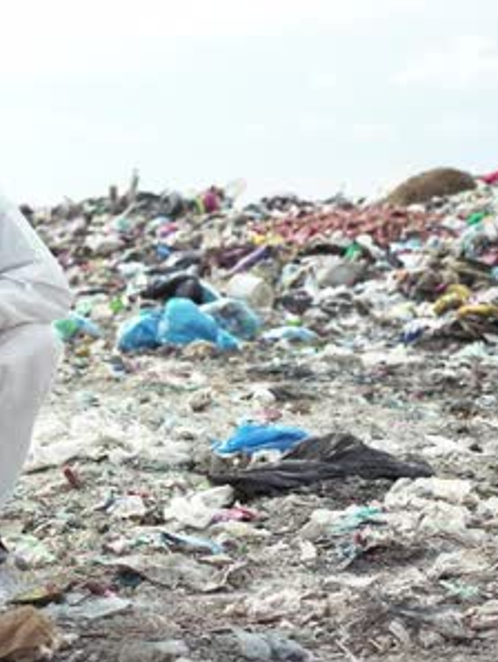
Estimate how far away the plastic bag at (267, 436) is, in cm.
478.1
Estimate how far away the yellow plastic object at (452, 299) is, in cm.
929.3
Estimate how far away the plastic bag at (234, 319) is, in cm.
879.7
